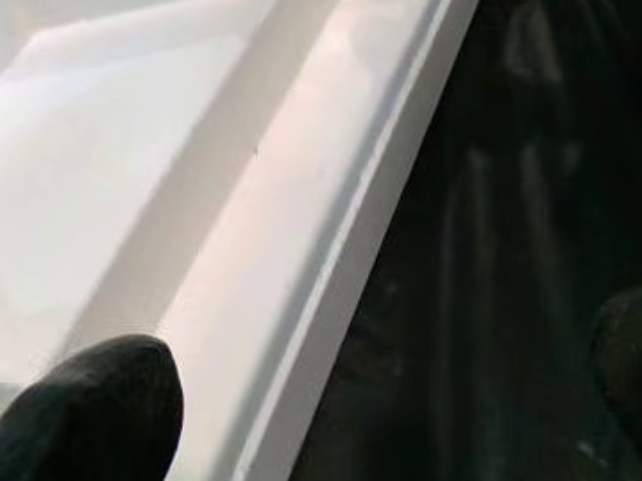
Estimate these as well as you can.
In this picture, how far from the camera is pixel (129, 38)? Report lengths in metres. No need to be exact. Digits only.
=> 0.25
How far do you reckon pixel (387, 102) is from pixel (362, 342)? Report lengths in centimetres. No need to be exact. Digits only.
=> 7
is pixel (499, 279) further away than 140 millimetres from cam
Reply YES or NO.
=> YES
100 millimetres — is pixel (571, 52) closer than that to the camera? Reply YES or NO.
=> NO
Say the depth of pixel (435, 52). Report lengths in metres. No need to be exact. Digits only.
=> 0.20
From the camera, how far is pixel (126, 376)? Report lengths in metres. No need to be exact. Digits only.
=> 0.08
